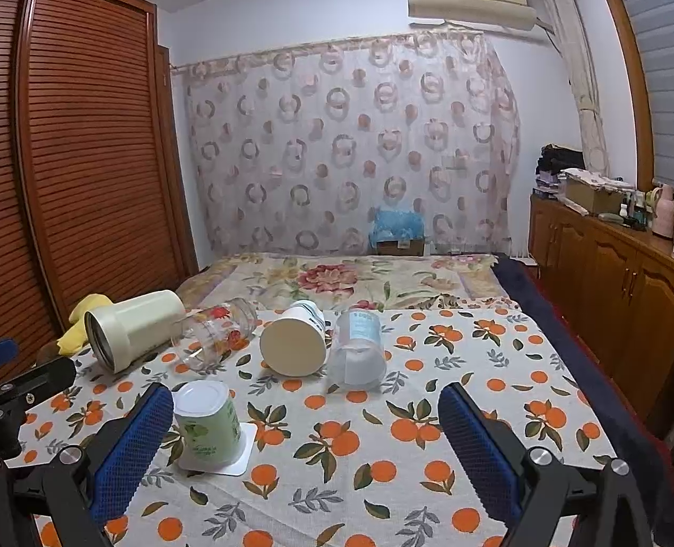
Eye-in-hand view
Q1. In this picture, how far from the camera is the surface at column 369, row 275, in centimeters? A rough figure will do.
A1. Close to 138cm.

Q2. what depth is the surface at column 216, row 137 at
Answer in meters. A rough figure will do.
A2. The camera is 2.15m from the surface at column 216, row 137.

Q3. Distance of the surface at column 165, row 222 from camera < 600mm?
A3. No

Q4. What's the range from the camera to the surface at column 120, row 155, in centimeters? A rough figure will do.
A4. Depth: 100cm.

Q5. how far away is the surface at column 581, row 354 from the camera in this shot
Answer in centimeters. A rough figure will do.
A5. The camera is 73cm from the surface at column 581, row 354.

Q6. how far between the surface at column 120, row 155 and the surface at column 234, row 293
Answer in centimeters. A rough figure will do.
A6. Straight line: 73cm.

